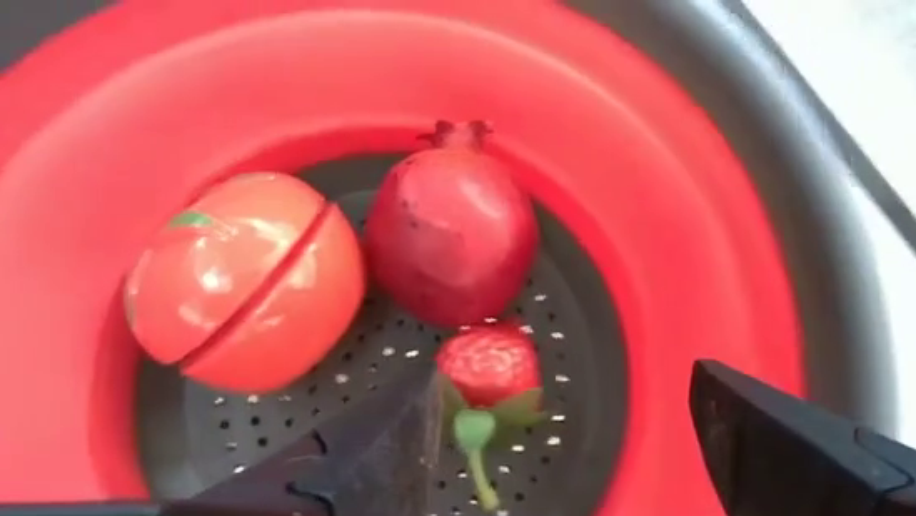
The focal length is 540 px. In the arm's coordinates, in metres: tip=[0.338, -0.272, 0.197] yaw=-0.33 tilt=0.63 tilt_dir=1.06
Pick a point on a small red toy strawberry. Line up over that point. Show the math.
Small red toy strawberry: pixel (488, 358)
Spot straight below the gripper: (543, 406)
Gap right in the picture ≈ -0.017 m
Gap up in the picture ≈ 0.011 m
Picture right, in the arm's axes = (cos(yaw), sin(yaw)) = (cos(-0.33), sin(-0.33)) = (0.946, -0.324)
Picture up, in the arm's axes = (-sin(yaw), cos(yaw)) = (0.324, 0.946)
Move = gap right · picture right + gap up · picture up = -0.017 · (0.946, -0.324) + 0.011 · (0.324, 0.946) = (-0.013, 0.016) m
New position = tip + move = (0.338, -0.272) + (-0.013, 0.016) = (0.325, -0.256) m
Length of the move = √((-0.013)² + 0.016²) = 0.021 m
Lined up before moving (within 0.02 m)? 0.021 ≥ 0.02, so no
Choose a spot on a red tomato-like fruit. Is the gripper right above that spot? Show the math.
Red tomato-like fruit: pixel (451, 231)
Spot straight below the gripper: (543, 406)
Gap right in the picture ≈ -0.028 m
Gap up in the picture ≈ 0.040 m
Picture right, in the arm's axes = (cos(yaw), sin(yaw)) = (cos(-0.33), sin(-0.33)) = (0.946, -0.324)
Picture up, in the arm's axes = (-sin(yaw), cos(yaw)) = (0.324, 0.946)
Move = gap right · picture right + gap up · picture up = -0.028 · (0.946, -0.324) + 0.040 · (0.324, 0.946) = (-0.014, 0.047) m
New position = tip + move = (0.338, -0.272) + (-0.014, 0.047) = (0.324, -0.225) m
Length of the move = √((-0.014)² + 0.047²) = 0.049 m
Lined up (within 0.02 m)? 0.049 ≥ 0.02, so no
